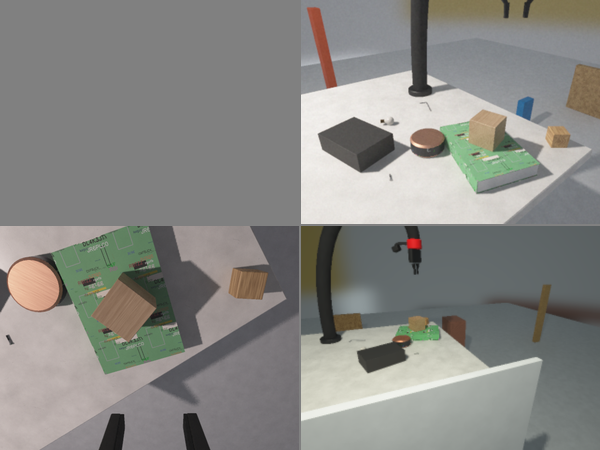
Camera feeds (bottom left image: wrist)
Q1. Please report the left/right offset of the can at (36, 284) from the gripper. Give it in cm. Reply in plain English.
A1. The sideways correction needed to align the end effector with the can at (36, 284) is 17.7 cm to the left.

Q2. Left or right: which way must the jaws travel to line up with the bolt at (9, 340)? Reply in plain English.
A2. The bolt at (9, 340) lies to the gripper's left.

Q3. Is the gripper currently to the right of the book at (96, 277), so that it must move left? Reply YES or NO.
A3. YES

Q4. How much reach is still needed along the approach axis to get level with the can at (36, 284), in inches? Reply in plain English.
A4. Along where the gripper points, the separation between its tips and the can at (36, 284) is 10.7 in.

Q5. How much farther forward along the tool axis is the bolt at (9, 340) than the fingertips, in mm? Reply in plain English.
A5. Projected onto the approach axis, the distance from the fingertips to the bolt at (9, 340) comes to 304 mm.

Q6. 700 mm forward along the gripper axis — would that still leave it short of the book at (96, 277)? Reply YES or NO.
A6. NO

